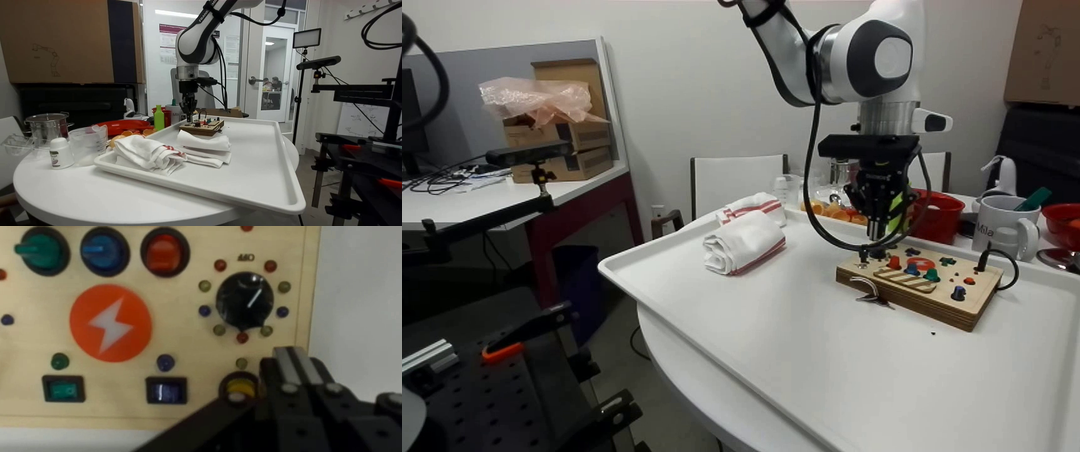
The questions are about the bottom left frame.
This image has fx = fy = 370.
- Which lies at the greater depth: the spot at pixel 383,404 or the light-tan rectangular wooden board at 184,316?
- the light-tan rectangular wooden board at 184,316
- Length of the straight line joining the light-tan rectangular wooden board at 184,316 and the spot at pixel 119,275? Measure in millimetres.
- 35 mm
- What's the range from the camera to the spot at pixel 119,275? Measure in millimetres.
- 171 mm
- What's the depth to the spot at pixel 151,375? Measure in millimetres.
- 187 mm
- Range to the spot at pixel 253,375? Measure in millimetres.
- 181 mm
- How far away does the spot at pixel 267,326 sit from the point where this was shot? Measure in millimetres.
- 172 mm
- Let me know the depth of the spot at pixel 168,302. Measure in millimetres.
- 174 mm
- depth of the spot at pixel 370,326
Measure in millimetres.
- 197 mm
